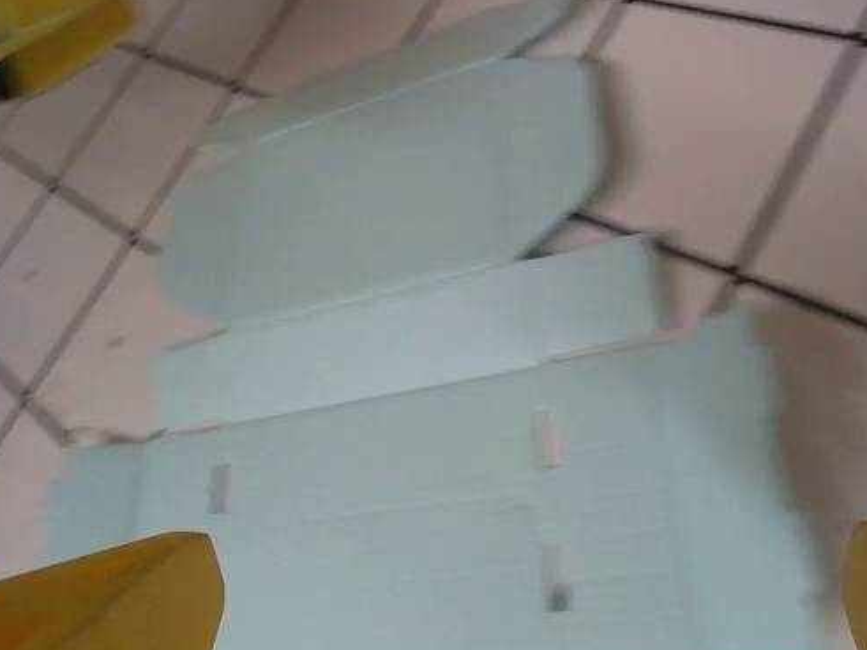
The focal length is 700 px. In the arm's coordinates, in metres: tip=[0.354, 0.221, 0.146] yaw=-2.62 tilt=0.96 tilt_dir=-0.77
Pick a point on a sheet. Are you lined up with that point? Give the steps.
Sheet: at (444, 458)
Spot straight below the gripper: (693, 603)
Error right in the picture ≈ -0.083 m
Error up in the picture ≈ 0.051 m
Picture right, in the arm's axes = (cos(yaw), sin(yaw)) = (cos(-2.62), sin(-2.62)) = (-0.867, -0.498)
Picture up, in the arm's axes = (-sin(yaw), cos(yaw)) = (0.498, -0.867)
Move = error right × picture right + error up × picture up = -0.083 × (-0.867, -0.498) + 0.051 × (0.498, -0.867) = (0.097, -0.003) m
Goal = tip + move = (0.354, 0.221) + (0.097, -0.003) = (0.451, 0.218) m
Distance to move = √(0.097² + (-0.003)²) = 0.097 m
Lined up (within 0.02 m)? 0.097 ≥ 0.02, so no
